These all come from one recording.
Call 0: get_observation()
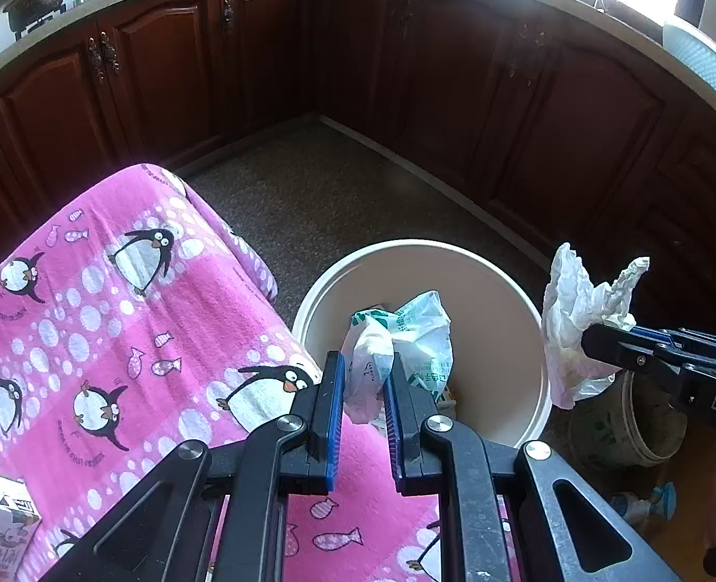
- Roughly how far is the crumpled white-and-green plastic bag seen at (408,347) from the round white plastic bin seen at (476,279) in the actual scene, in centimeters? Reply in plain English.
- In the real scene, the crumpled white-and-green plastic bag seen at (408,347) and the round white plastic bin seen at (476,279) are separated by 27.1 centimeters, point to point.
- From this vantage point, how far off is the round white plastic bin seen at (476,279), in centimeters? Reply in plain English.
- In this image, the depth of the round white plastic bin seen at (476,279) is roughly 36.6 centimeters.
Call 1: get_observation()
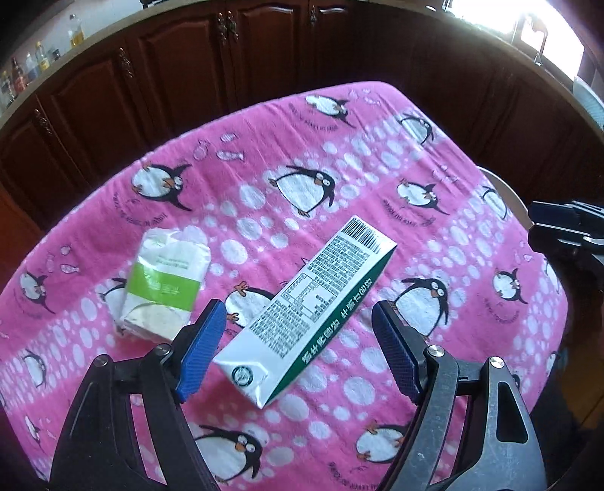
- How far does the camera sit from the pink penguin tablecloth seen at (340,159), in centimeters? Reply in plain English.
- Measured from the camera, the pink penguin tablecloth seen at (340,159) is 22.3 centimeters away.
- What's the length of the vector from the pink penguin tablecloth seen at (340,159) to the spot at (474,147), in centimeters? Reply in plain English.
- A string stretched from the pink penguin tablecloth seen at (340,159) to the spot at (474,147) would measure 108.2 centimeters.
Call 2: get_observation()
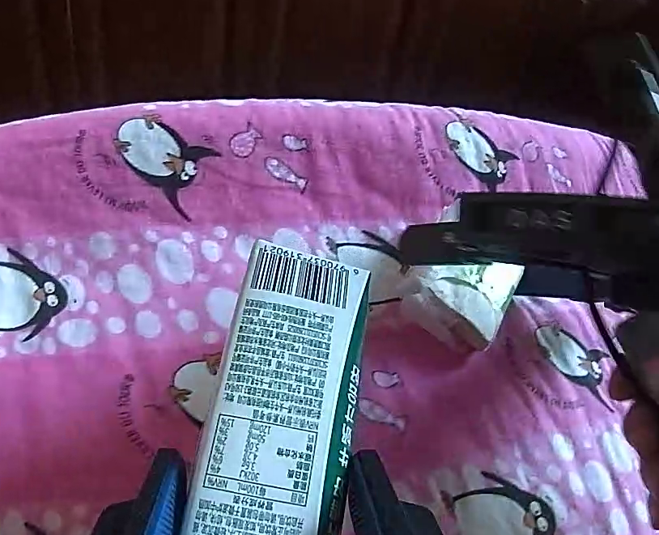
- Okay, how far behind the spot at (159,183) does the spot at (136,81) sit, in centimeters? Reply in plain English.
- The range offset of the spot at (136,81) beyond the spot at (159,183) is 78.4 centimeters.
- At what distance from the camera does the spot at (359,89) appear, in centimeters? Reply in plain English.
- Seen from the camera, the spot at (359,89) lies at a depth of 120.4 centimeters.
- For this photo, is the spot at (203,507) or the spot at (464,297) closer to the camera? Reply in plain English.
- When the spot at (203,507) and the spot at (464,297) are compared by distance to the camera, the closer is the spot at (203,507).
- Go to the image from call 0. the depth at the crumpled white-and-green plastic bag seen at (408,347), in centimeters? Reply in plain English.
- Looking through the camera, the crumpled white-and-green plastic bag seen at (408,347) is about 12.5 centimeters away.
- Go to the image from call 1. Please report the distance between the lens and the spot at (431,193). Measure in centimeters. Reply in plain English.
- By my estimate, the spot at (431,193) is 21.8 centimeters from the camera.
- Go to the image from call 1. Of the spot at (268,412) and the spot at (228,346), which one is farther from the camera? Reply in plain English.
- From the camera's viewpoint, the farther of the spot at (228,346) and the spot at (268,412) is the spot at (268,412).
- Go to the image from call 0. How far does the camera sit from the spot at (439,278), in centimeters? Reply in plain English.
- The camera sees the spot at (439,278) at a depth of 39.1 centimeters.
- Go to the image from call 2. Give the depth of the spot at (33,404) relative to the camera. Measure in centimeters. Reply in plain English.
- The spot at (33,404) is at a depth of 18.3 centimeters.
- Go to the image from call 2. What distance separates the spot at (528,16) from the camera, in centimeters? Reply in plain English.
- Along the camera's viewing axis, the spot at (528,16) is 111.2 centimeters out.
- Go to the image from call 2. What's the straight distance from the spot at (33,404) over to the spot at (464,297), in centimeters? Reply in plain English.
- The estimated distance from the spot at (464,297) to the spot at (33,404) is 20.6 centimeters.
